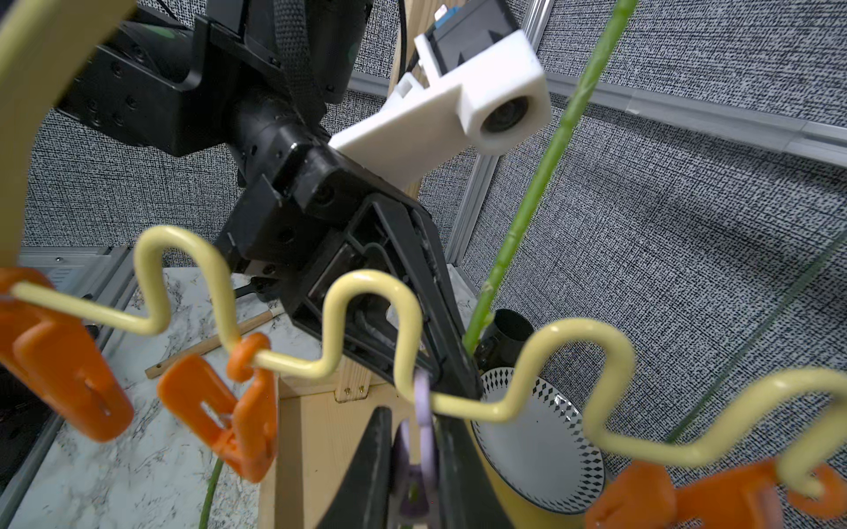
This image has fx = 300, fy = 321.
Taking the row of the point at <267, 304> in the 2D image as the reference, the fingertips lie below it.
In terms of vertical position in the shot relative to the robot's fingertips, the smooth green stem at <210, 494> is further down.
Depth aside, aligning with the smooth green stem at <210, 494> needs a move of 23.3 cm to the left and 28.8 cm down.
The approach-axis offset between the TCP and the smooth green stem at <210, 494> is 12.4 cm.
